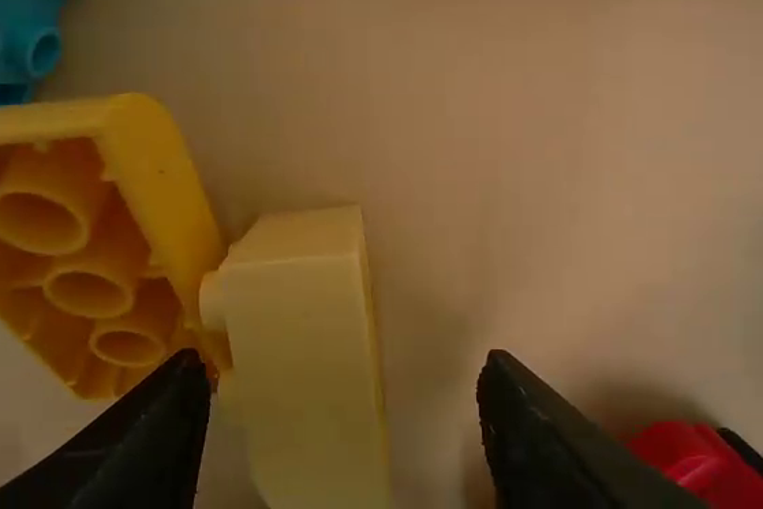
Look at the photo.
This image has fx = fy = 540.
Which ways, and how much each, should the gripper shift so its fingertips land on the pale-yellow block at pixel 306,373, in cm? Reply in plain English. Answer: For the tool tip to get to the pale-yellow block at pixel 306,373, move it 0.5 centimetres left, 1.2 centimetres up and 1.0 centimetres back.
